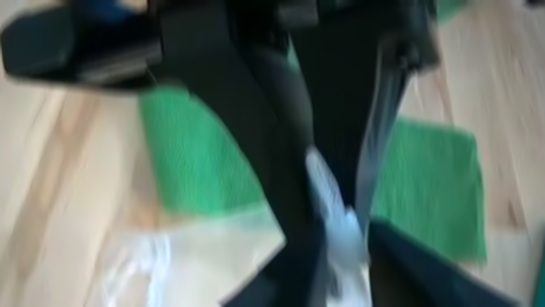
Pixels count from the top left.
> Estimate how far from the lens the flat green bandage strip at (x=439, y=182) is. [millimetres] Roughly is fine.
279 millimeters
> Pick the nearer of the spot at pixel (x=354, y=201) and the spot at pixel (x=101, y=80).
the spot at pixel (x=354, y=201)
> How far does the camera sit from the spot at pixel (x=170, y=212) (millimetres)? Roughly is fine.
243 millimeters
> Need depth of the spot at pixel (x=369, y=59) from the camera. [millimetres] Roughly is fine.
97 millimeters
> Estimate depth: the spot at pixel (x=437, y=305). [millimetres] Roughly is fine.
61 millimeters
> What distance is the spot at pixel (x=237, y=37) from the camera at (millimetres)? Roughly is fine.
109 millimeters
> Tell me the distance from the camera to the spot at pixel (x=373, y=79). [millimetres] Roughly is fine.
99 millimeters
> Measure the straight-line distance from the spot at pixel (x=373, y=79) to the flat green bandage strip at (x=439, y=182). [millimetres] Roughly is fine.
204 millimeters
